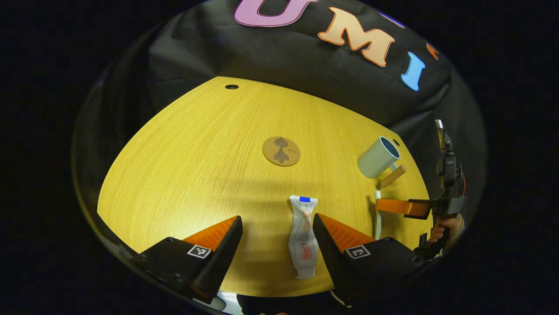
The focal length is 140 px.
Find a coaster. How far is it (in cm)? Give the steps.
Location: (280, 149)
Endpoints: (262, 147), (300, 155)
Size in pixels = √((300 − 262)² + (155 − 147)²) = 39 px
Physical size ≈ 8.1 cm
Distance from the camera = focal length × physical size / size in pixels = 140 × 8.1 / 39 = 29.1 cm
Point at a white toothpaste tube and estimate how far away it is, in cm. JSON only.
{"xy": [303, 245], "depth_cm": 16.2}
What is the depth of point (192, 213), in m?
0.17
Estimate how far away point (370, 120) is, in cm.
58.6
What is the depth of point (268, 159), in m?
0.27
